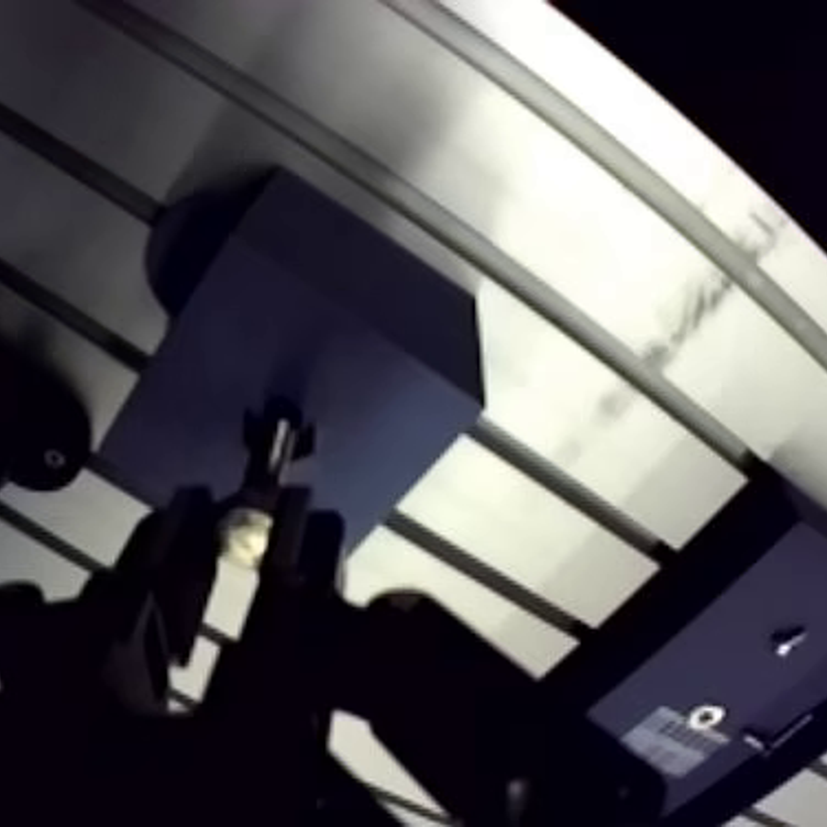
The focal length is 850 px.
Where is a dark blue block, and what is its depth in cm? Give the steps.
Position in the image: (324, 326)
Edges: (173, 326), (483, 403)
Apparent size = √((483 - 173)² + (403 - 326)²) = 319 px
Physical size ≈ 7.7 cm
Depth = focal length × physical size / apparent size = 850 × 7.7 / 319 = 20.5 cm
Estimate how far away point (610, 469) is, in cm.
29.5
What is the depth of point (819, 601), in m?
0.318
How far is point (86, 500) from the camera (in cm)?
31.7
